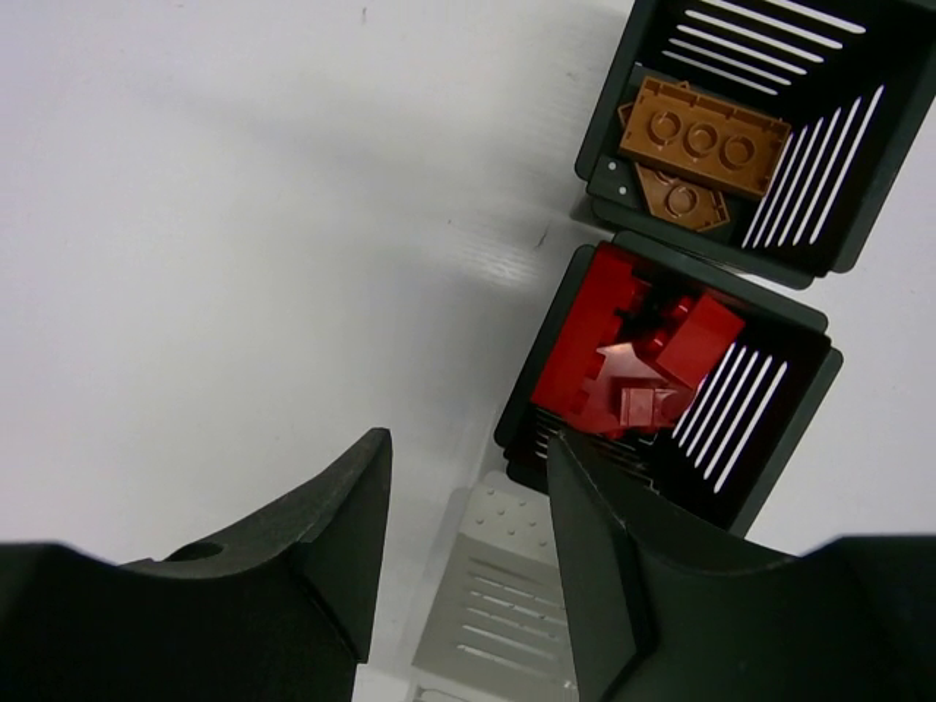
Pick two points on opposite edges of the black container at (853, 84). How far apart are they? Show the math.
Physical size ≈ 8.4 cm
Edges: (616, 57), (903, 159)
Size in pixels = √((903 - 616)² + (159 - 57)²) = 305 px
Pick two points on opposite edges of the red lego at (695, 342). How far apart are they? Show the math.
Physical size ≈ 2.4 cm
Edges: (666, 319), (717, 360)
Size in pixels = √((717 - 666)² + (360 - 319)²) = 65 px
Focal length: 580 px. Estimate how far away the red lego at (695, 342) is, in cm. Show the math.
Distance from the camera = focal length × physical size / size in pixels = 580 × 2.4 / 65 = 21.4 cm
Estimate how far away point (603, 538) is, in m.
0.09
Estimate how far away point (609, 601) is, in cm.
8.4
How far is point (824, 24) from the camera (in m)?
0.18
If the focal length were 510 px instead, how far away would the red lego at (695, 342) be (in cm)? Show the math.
Distance from the camera = focal length × physical size / size in pixels = 510 × 2.4 / 65 = 18.8 cm
